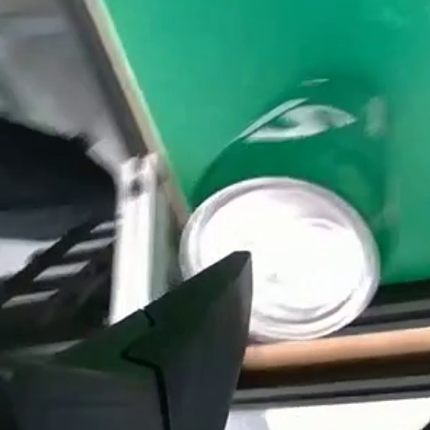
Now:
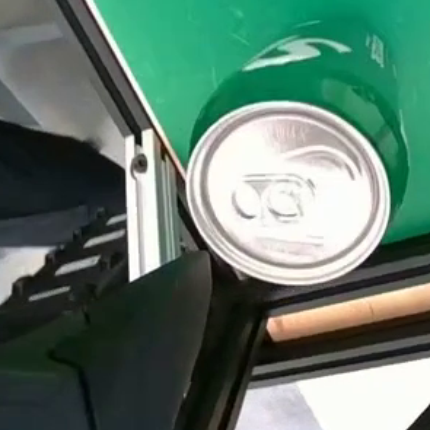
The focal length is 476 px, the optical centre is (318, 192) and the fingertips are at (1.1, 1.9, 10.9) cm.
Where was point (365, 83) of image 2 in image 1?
[362, 157]
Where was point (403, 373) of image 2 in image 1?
[376, 412]
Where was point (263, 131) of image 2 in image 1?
[265, 201]
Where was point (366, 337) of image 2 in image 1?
[344, 374]
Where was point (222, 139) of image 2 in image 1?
[223, 204]
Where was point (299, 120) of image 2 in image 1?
[300, 194]
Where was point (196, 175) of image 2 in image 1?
[192, 234]
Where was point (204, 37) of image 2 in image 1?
[217, 75]
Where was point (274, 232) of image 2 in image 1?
[265, 291]
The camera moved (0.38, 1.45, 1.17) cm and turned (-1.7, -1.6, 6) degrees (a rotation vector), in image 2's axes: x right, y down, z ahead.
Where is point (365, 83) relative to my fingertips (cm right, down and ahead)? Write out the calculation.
In image 1: (362, 157)
Lens distortion: small
Corrected for the turn = (362, 157) rotated by (1.7, 1.6, -6) degrees = (371, 138)
Shift in y = 138 - 83 = 55 px
Pixels from centre = 138 - 192 = -54 px
Depth = (focal length * move down - pixels from centre * move ahead) / shift = (476 * 1.45 - (-54) * 1.17) / 55 = (690.2 - (-63.18)) / 55 = 753.38 / 55 = 13.7 cm
Right of the camera = (x - centre x) * depth / focal length = (365 - 318) * 13.7 / 476 = 1.4 cm
Down from the camera = (y - centre y) * depth / focal length = (83 - 192) * 13.7 / 476 = -3.1 cm
Offset = (right, down, depth) - fingertips = (1.4, -3.1, 13.7) - (1.1, 1.9, 10.9) = (0.3, -5.0, 2.8) cm
Between the fingers? no
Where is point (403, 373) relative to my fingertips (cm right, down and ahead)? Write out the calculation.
In image 1: (376, 412)
Lens distortion: small
Corrected for the turn = (376, 412) rotated by (1.7, 1.6, -6) degrees = (410, 388)
Shift in y = 388 - 373 = 15 px
Pixels from centre = 388 - 192 = 196 px
Depth = (focal length * move down - pixels from centre * move ahead) / shift = (476 * 1.45 - 196 * 1.17) / 15 = (690.2 - 229.32) / 15 = 460.88 / 15 = 30.7 cm
Right of the camera = (x - centre x) * depth / focal length = (403 - 318) * 30.7 / 476 = 5.5 cm
Down from the camera = (y - centre y) * depth / focal length = (373 - 192) * 30.7 / 476 = 11.7 cm
Offset = (right, down, depth) - fingertips = (5.5, 11.7, 30.7) - (1.1, 1.9, 10.9) = (4.4, 9.8, 19.8) cm
Between the fingers? no
